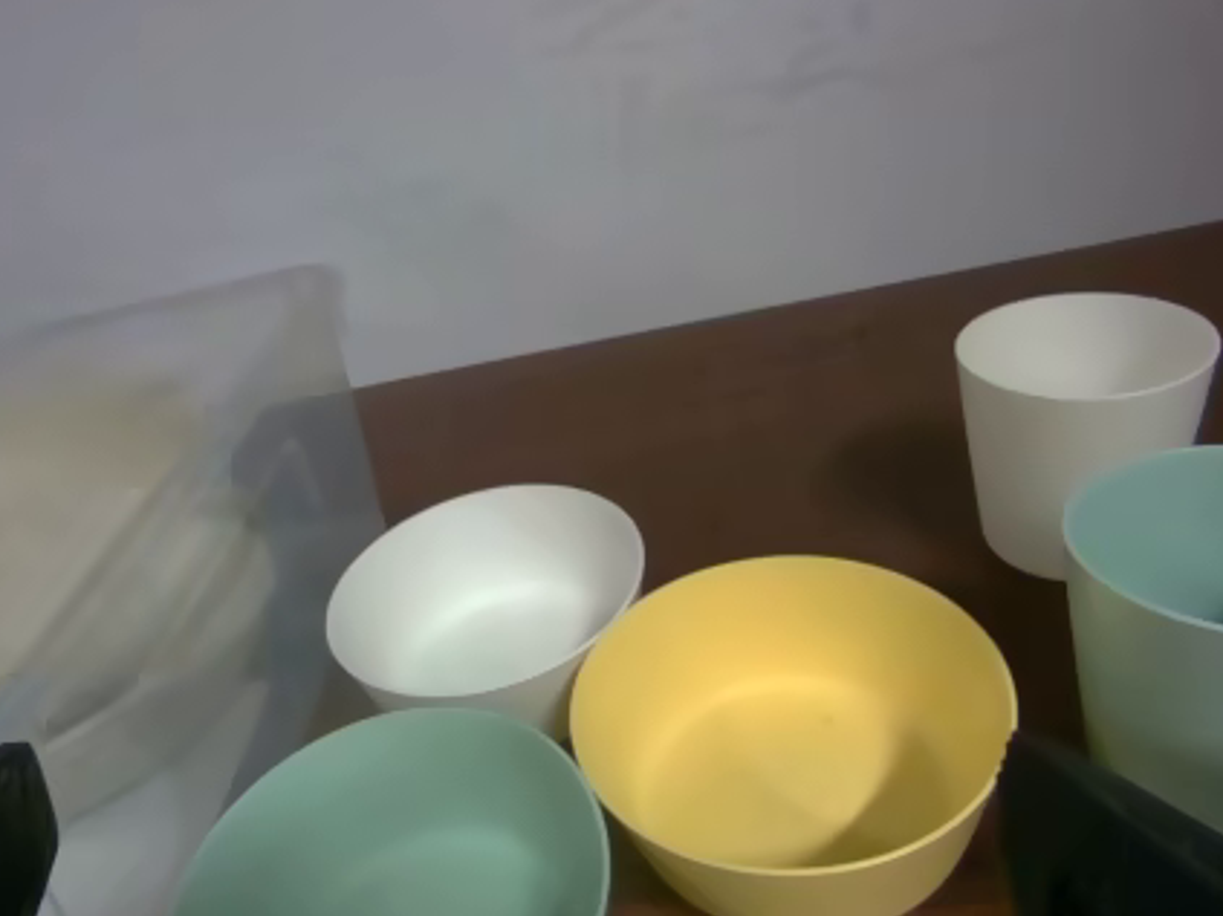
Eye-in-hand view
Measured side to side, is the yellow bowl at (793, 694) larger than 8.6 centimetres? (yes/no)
Yes.
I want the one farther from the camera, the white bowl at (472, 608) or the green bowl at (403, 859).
The white bowl.
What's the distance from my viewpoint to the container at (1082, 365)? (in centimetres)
About 34.4 centimetres.
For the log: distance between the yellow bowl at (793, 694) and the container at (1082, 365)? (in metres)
About 0.165 metres.
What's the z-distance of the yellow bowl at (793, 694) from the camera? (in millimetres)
About 317 millimetres.
